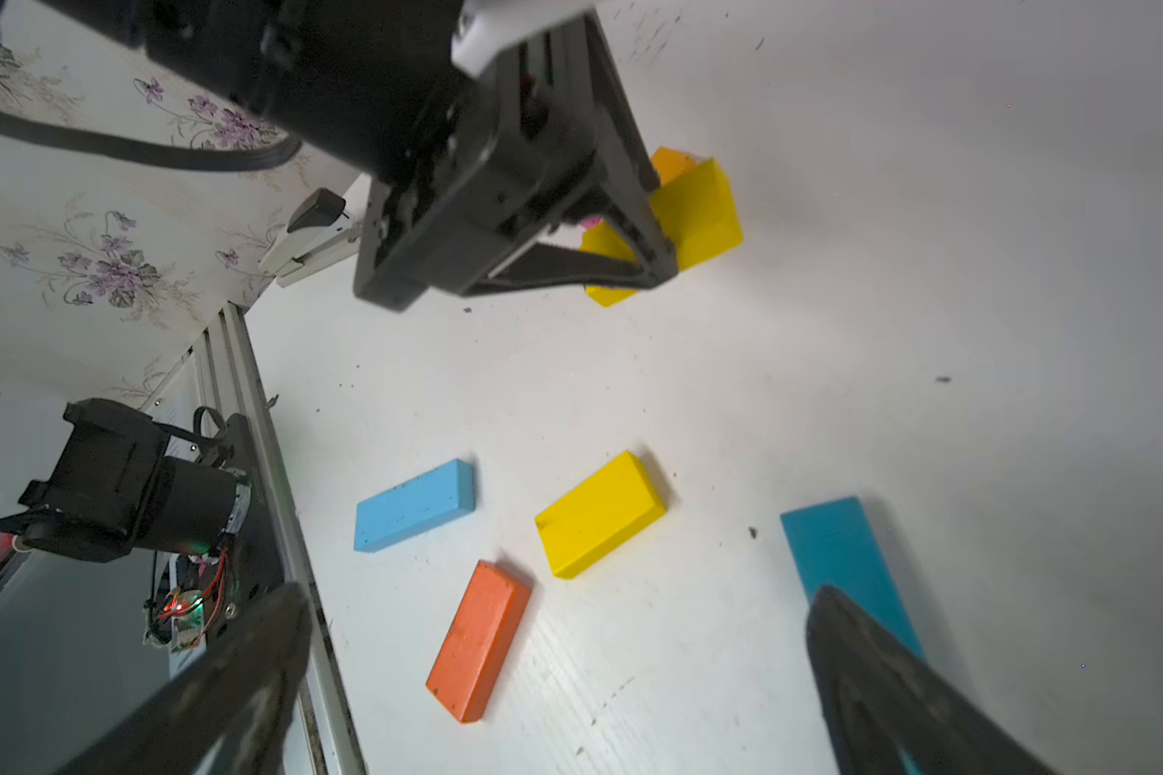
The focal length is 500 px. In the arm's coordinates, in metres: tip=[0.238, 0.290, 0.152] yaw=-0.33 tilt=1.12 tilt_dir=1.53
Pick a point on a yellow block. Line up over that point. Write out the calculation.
Yellow block: at (613, 505)
Where the gripper would land: (731, 647)
Error right in the image ~ -0.041 m
Error up in the image ~ 0.055 m
Image right, in the arm's axes = (cos(yaw), sin(yaw)) = (cos(-0.33), sin(-0.33)) = (0.946, -0.324)
Image up, in the arm's axes = (-sin(yaw), cos(yaw)) = (0.324, 0.946)
Move = error right * image right + error up * image up = -0.041 * (0.946, -0.324) + 0.055 * (0.324, 0.946) = (-0.021, 0.065) m
Target = tip + move = (0.238, 0.290) + (-0.021, 0.065) = (0.217, 0.355) m
Length of the move = sqrt((-0.021)**2 + 0.065**2) = 0.068 m
Lined up before moving (within 0.02 m)? 0.068 >= 0.02, so no
